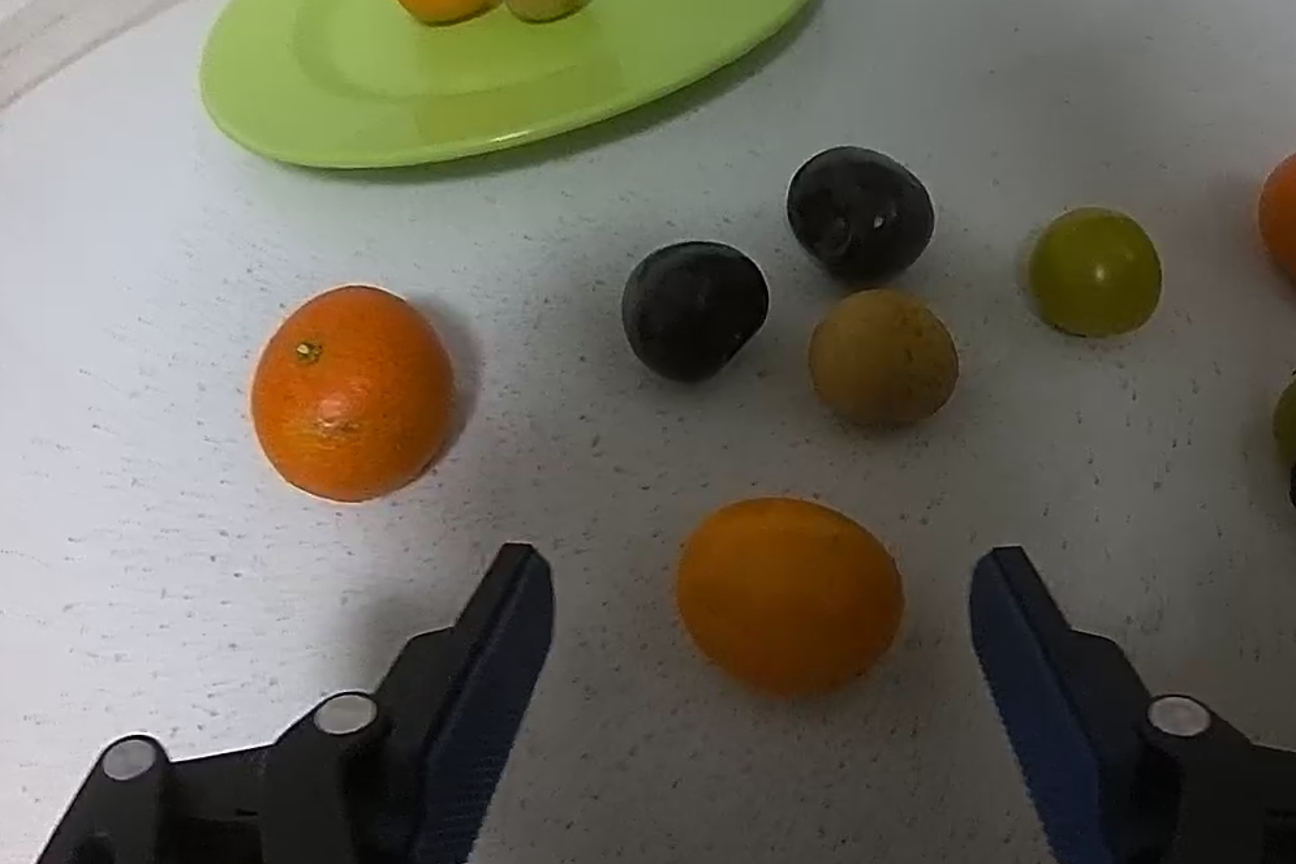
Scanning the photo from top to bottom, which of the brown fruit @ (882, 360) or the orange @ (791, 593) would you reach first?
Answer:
the brown fruit
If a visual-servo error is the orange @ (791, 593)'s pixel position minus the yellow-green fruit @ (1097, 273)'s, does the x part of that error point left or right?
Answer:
left
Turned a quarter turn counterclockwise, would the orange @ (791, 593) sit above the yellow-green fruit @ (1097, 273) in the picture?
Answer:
no
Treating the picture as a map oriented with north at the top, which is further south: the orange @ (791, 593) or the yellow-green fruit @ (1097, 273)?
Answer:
the orange
